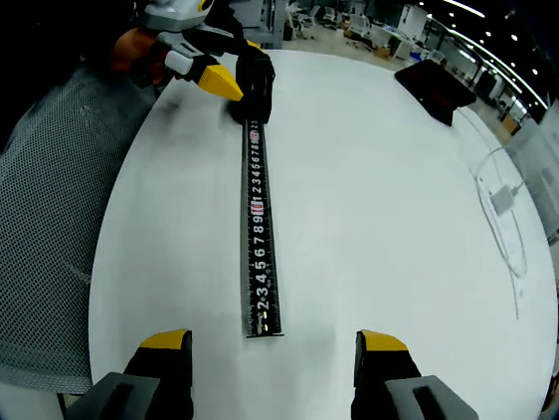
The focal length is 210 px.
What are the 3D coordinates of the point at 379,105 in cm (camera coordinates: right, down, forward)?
(18.3, -19.6, 32.1)

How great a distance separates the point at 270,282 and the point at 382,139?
0.248 meters

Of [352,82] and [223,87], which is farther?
[352,82]

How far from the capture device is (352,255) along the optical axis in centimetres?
17.5

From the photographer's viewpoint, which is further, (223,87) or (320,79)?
(320,79)

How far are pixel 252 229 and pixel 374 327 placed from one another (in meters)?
0.134

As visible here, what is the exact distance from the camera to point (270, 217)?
18.0 centimetres

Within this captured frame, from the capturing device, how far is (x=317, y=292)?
0.515 ft

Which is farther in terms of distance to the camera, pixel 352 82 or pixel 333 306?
pixel 352 82

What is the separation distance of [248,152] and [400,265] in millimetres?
191

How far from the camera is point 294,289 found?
157mm

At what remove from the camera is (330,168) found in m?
0.224

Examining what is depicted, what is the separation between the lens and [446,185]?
0.240m

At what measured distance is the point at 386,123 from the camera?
290mm

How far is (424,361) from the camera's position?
0.409 feet

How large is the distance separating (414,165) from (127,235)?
0.357 metres

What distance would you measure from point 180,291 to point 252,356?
3.02 inches

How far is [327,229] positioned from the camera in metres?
0.186

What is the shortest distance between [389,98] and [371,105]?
0.282 feet

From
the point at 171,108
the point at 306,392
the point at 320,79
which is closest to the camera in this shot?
the point at 306,392

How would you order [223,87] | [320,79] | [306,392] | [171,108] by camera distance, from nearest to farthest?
[306,392] < [223,87] < [171,108] < [320,79]

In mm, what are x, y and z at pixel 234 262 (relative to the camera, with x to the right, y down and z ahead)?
(-37, 42, 164)

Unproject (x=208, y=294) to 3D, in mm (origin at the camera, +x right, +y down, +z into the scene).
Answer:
(-56, 65, 148)
